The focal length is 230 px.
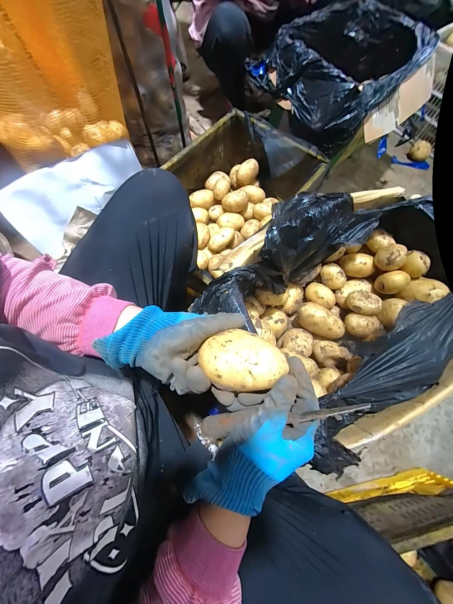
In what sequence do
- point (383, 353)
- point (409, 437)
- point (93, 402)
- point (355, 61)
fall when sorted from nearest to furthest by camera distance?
point (93, 402)
point (383, 353)
point (409, 437)
point (355, 61)

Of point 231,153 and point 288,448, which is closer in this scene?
point 288,448

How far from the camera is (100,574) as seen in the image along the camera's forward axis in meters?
0.205

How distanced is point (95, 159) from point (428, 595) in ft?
3.234

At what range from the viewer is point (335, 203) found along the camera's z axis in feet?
1.519

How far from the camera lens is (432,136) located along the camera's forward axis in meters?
1.023

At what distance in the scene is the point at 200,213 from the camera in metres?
0.851

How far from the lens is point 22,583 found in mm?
141

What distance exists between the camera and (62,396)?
0.213 m

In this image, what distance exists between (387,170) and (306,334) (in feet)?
3.296

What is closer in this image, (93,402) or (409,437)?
(93,402)

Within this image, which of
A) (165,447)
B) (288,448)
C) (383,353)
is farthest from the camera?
(383,353)

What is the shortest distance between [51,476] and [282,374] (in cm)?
21.2

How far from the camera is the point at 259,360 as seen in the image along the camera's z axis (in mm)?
242

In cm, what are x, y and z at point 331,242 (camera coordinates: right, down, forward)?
(24.1, -13.7, 51.9)

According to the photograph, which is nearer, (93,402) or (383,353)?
(93,402)

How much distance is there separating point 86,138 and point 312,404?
945 millimetres

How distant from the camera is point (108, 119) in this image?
693 mm

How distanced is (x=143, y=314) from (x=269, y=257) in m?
0.293

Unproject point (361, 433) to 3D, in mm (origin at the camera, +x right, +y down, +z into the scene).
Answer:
(211, 205, 355)

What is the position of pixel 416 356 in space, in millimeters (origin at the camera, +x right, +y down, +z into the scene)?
(313, 89, 373)

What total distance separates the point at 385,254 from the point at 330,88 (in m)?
0.532

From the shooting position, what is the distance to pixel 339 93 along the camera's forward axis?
25.64 inches
